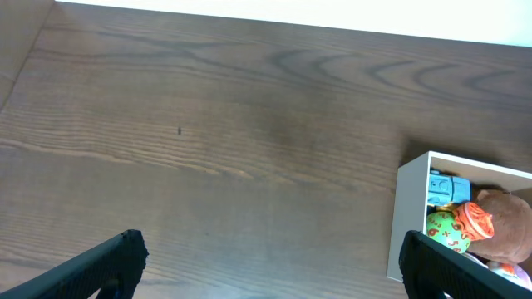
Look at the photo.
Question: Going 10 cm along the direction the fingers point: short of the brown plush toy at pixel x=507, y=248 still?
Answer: yes

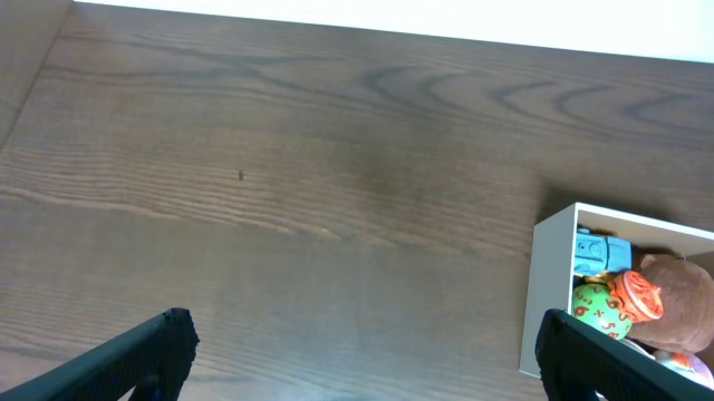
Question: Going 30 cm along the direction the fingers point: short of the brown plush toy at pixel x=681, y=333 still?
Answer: no

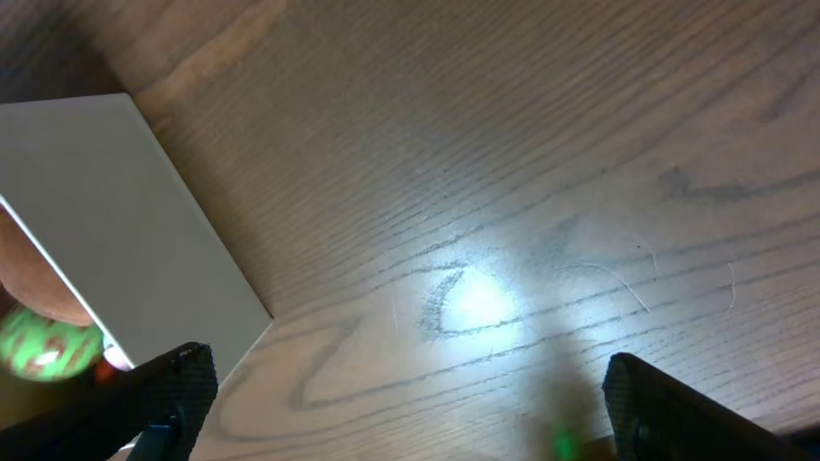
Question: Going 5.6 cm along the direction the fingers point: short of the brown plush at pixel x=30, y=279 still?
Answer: yes

